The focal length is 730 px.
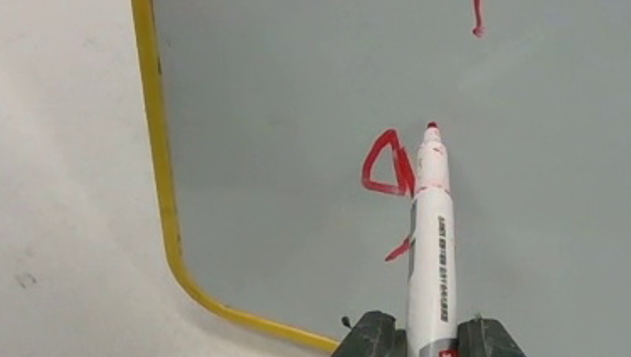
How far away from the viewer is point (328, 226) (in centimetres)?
23.7

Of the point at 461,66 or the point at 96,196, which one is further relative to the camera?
the point at 96,196

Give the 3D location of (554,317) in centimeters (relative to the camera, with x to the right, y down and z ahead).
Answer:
(7.5, 4.3, 21.9)

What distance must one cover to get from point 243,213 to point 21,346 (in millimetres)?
118

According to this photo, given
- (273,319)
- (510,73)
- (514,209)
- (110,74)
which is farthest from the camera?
(110,74)

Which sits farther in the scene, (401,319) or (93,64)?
(93,64)

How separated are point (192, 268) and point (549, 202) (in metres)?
0.137

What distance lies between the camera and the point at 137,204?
13.30 inches

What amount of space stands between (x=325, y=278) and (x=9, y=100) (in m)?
0.208

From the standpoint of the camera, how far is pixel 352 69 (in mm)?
201

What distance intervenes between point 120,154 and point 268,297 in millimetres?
124

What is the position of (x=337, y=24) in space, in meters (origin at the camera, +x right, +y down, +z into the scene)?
(0.007, -0.040, 0.196)

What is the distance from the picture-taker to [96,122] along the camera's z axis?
14.49 inches

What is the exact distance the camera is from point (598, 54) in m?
0.170

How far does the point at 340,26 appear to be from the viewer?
7.71 inches

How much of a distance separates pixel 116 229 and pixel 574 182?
0.684ft

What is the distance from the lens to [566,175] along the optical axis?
0.191 meters

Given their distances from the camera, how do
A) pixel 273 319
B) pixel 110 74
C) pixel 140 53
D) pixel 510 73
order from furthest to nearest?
pixel 110 74, pixel 273 319, pixel 140 53, pixel 510 73

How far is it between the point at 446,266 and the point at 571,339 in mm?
92

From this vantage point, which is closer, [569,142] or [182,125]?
[569,142]

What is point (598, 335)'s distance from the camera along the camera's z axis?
21.6 cm

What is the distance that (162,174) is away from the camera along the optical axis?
0.256m

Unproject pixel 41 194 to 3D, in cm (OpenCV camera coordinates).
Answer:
(-11.8, 0.8, 34.6)
